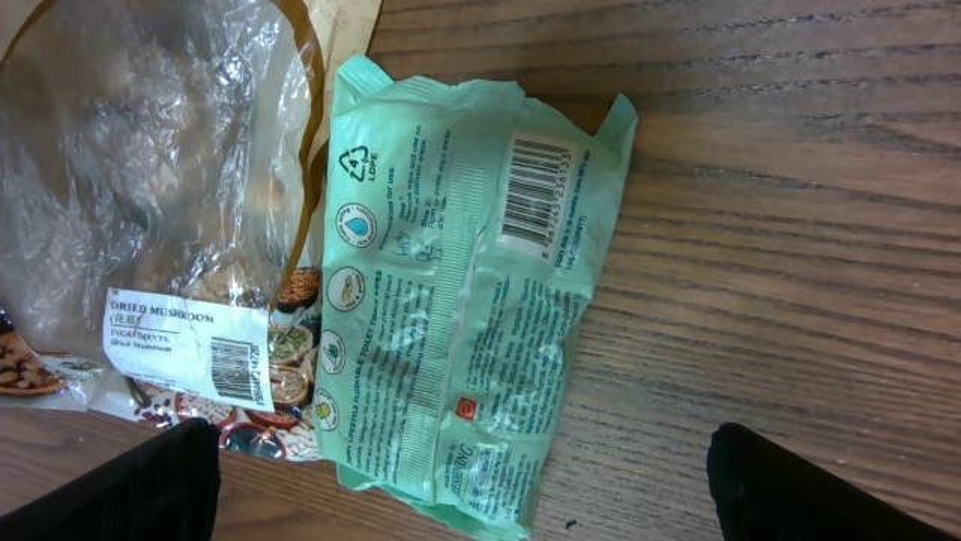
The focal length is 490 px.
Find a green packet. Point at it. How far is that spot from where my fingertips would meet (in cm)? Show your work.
Where the fingertips would meet: at (475, 447), depth: about 9.5 cm
Green packet: at (475, 188), depth: about 11.9 cm
Forward = object depth - fingertip depth = 11.9 - 9.5 = 2.4 cm
Right of the fingertips: about 0.0 cm
Down from the fingertips: about -5.4 cm
Total distance = sqrt(forward^2 + right^2 + down^2) = sqrt(2.4^2 + 0.0^2 + (-5.4)^2) = 5.9 cm
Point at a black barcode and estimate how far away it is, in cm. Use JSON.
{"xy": [234, 359], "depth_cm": 14.9}
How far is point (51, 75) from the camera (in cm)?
12.4
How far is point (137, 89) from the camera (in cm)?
13.1
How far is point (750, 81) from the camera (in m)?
0.113
